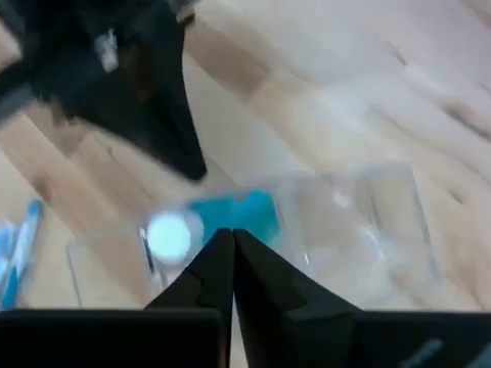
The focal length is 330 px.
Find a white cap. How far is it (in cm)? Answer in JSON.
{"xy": [168, 235], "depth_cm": 15.3}
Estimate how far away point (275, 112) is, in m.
0.230
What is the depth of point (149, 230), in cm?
15.5
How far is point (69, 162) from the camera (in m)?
0.283
